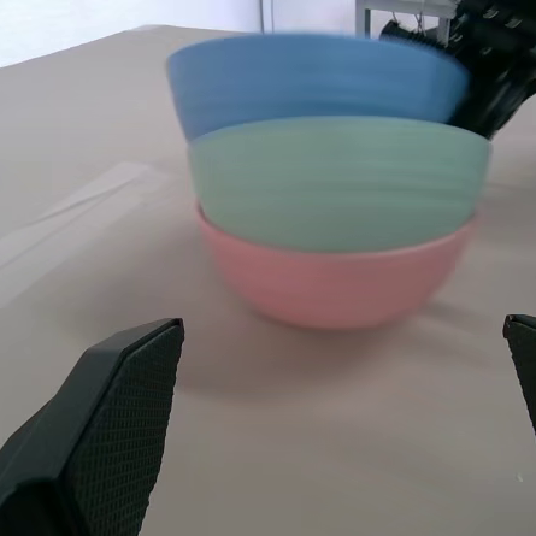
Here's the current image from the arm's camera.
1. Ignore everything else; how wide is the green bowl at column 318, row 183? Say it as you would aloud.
Five centimetres.
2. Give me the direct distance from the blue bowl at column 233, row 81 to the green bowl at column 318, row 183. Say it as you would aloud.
Five centimetres.
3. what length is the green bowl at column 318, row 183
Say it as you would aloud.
Twelve centimetres.
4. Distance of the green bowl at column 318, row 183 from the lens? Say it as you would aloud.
Seventeen centimetres.
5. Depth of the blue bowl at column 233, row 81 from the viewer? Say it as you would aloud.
Eighteen centimetres.
